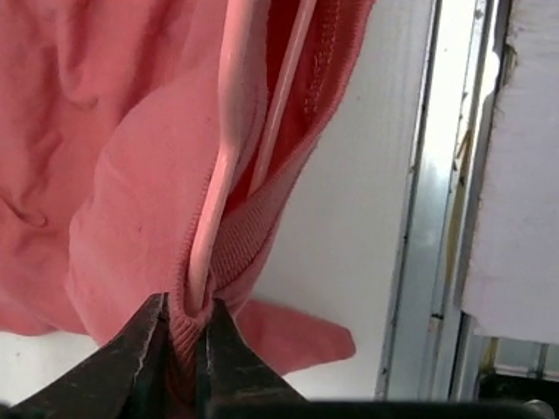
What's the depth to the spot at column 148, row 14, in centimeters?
35.3
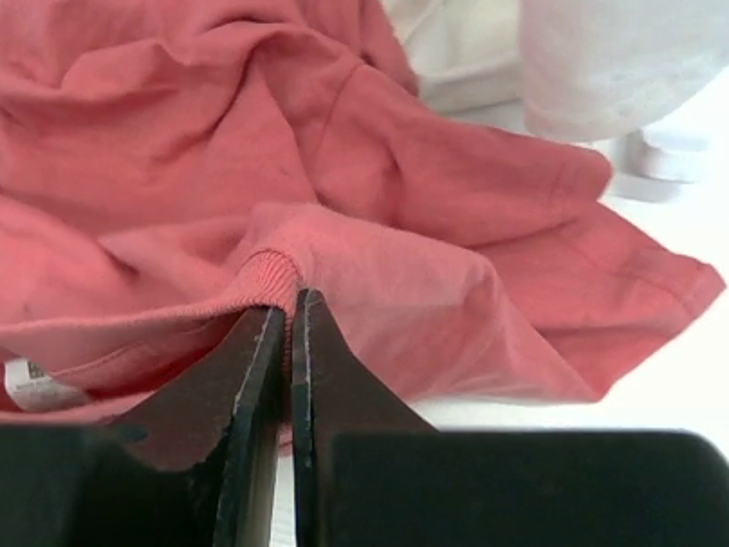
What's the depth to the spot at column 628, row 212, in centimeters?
33.9
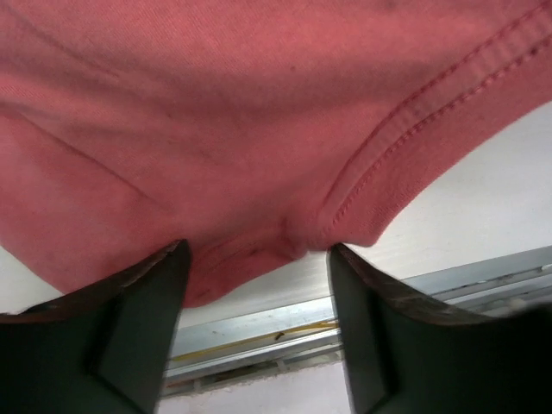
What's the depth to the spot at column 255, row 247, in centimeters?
15.6
